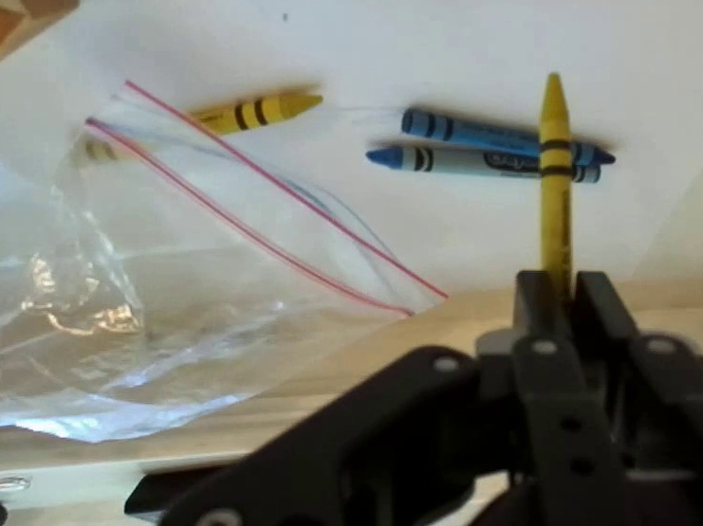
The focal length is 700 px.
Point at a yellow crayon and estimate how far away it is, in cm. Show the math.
Position in the image: (231, 118)
Opposite edges: (203, 123), (321, 100)
Span in the image = √((321 - 203)² + (123 - 100)²) = 120 px
Physical span ≈ 3.9 cm
Depth = focal length · physical span / span in the image = 700 · 3.9 / 120 = 22.8 cm
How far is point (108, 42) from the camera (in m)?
0.19
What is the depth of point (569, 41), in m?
0.21
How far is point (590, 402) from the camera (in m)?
0.10
